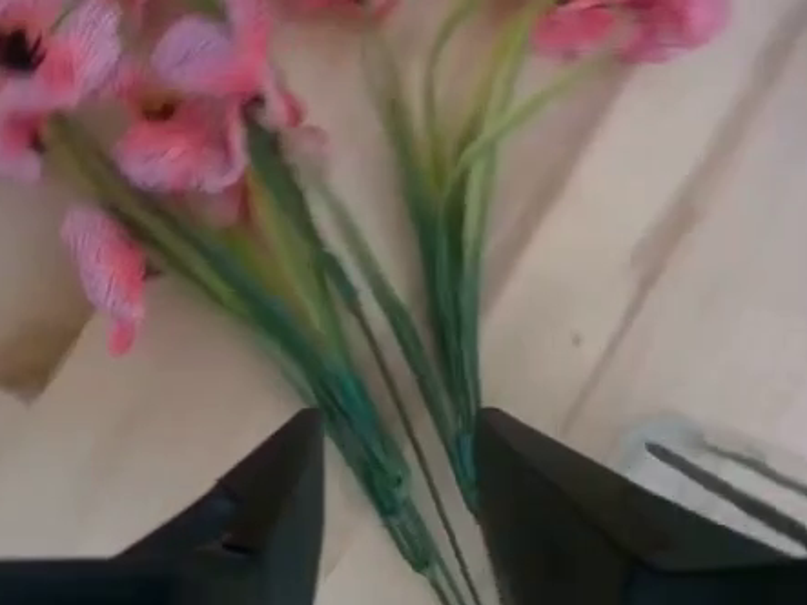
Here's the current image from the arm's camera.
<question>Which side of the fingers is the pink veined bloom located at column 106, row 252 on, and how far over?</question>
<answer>From here, 5.8 cm to the left.</answer>
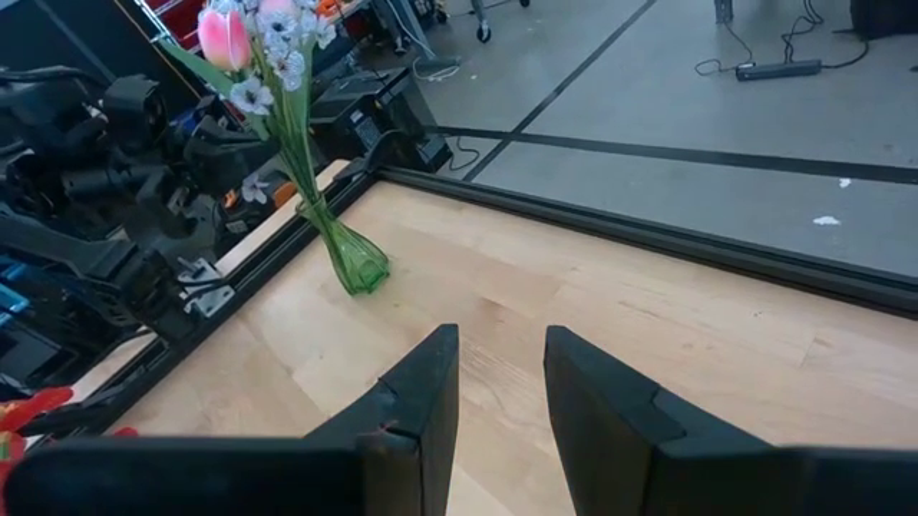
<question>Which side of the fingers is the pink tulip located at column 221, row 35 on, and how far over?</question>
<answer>From here, 20.3 cm to the left.</answer>
